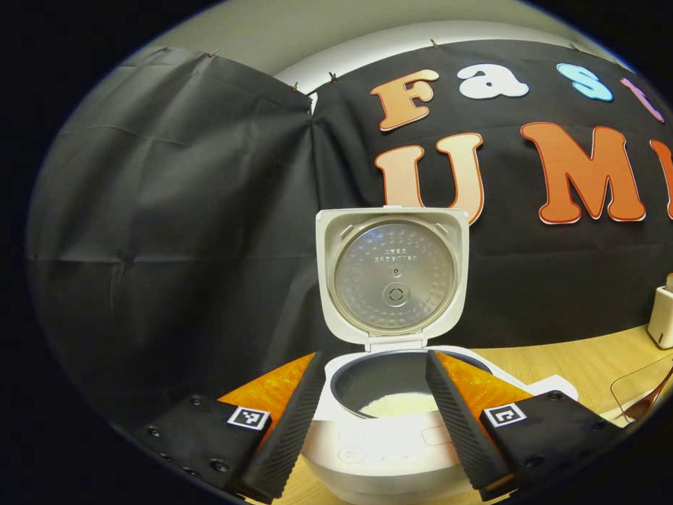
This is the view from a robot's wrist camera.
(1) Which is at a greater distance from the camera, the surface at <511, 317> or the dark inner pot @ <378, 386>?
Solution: the surface at <511, 317>
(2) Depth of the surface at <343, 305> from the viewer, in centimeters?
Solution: 37.6 centimeters
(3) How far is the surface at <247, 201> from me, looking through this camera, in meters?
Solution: 0.704 meters
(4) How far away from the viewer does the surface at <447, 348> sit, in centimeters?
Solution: 33.3 centimeters
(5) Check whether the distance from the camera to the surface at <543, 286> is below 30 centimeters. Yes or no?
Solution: no
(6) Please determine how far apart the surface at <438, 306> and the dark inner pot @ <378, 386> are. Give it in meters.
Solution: 0.191 meters
